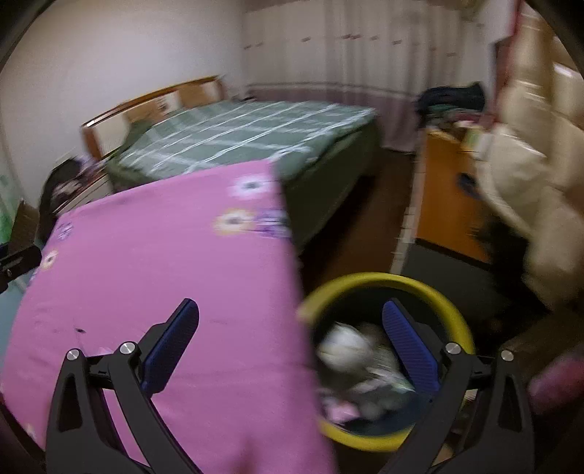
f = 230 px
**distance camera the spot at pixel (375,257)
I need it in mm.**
1277mm

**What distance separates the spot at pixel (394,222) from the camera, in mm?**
1510mm

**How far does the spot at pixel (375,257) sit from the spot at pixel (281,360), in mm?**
1219mm

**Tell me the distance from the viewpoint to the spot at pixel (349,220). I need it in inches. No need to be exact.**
61in

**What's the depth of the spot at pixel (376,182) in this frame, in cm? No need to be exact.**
192cm

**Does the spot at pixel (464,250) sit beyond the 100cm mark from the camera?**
Nope

